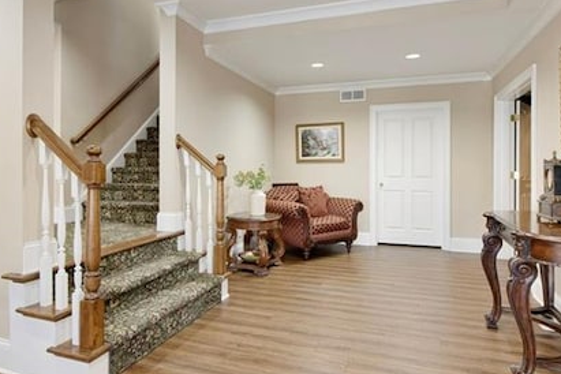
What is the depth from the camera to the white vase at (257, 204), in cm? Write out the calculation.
Opposite edges: (257, 189), (257, 216)
Real span across the line of sight ≈ 30.1 cm
Span in pixels = 216 − 189 = 27 px
Focal length ≈ 410 px
Distance = focal length × real span / span in pixels = 410 × 30.1 / 27 = 457.1 cm
